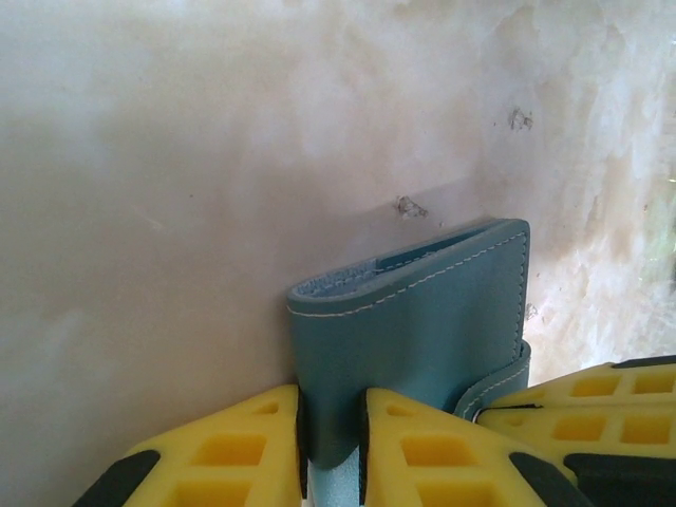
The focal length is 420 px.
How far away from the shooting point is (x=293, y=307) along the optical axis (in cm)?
8.5

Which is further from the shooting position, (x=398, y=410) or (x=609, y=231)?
(x=609, y=231)

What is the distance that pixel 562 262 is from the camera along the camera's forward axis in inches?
6.50

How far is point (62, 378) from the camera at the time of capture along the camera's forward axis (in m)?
0.07

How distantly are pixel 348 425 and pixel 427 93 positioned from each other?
0.08 m

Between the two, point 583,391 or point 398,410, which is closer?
point 398,410

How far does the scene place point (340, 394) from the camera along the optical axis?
86 millimetres

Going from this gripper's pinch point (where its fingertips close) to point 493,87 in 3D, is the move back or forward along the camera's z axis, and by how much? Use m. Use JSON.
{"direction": "forward", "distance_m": 0.023}

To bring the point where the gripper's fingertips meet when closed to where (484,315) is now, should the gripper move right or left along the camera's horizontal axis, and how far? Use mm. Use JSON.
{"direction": "right", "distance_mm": 40}

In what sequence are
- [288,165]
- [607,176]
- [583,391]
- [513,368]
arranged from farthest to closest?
[607,176]
[513,368]
[583,391]
[288,165]

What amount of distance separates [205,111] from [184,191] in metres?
0.01

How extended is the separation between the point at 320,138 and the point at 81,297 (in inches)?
2.05

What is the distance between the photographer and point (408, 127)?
0.10 m

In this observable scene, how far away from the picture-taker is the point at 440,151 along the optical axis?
108 mm

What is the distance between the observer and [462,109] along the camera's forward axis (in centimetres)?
11.0

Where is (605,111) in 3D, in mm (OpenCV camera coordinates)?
(109, -58, 163)

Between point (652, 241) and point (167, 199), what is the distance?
263mm

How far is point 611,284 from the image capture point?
0.668ft

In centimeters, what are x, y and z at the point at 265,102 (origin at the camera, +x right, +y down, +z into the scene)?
(-1.2, -2.8, 7.6)

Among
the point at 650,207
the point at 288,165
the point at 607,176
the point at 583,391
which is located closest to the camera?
the point at 288,165

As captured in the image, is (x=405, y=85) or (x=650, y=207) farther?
(x=650, y=207)

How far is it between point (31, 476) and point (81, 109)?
5.7 cm

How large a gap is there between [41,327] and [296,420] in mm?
44

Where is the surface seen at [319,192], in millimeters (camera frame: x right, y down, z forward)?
(-2, -13, 87)

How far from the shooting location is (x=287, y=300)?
86 mm

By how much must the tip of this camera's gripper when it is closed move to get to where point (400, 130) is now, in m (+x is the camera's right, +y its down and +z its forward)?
(0.016, -0.064, 0.004)

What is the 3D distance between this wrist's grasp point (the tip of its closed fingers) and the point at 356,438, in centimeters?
0.8
